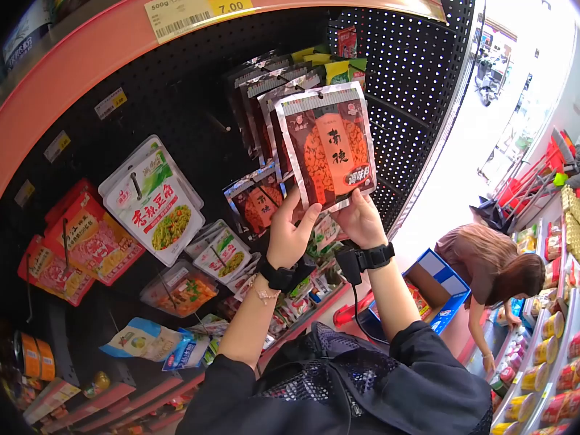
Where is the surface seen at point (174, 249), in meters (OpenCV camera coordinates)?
(-0.175, 0.048, 0.305)

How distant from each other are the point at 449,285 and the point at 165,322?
47.95 inches

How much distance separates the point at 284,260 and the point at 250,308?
91 mm

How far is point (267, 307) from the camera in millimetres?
310

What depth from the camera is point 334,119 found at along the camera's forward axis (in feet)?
0.90

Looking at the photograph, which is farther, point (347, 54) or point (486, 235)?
point (486, 235)

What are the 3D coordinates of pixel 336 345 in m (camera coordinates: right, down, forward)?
(0.095, 0.270, 0.407)

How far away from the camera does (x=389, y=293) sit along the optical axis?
0.33m

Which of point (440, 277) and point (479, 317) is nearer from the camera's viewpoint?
point (440, 277)

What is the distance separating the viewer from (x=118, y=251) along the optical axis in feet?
0.91

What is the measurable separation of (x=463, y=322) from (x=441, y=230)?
0.83 metres

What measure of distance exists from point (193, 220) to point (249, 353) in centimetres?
22.7

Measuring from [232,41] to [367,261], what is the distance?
49.3 centimetres

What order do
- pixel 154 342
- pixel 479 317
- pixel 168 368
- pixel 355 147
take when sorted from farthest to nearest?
pixel 479 317
pixel 168 368
pixel 154 342
pixel 355 147

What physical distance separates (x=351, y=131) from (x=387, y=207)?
694 millimetres

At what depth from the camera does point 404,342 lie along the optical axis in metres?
0.28

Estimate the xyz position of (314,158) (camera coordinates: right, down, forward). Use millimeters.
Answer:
(32, -75, 280)

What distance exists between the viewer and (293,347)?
1.354ft

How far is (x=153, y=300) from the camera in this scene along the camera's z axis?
0.38 meters

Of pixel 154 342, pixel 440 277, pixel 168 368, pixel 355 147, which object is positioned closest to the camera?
pixel 355 147

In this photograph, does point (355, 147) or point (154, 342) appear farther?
point (154, 342)

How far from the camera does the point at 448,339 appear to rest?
3.598 ft

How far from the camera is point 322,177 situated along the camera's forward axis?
291 mm
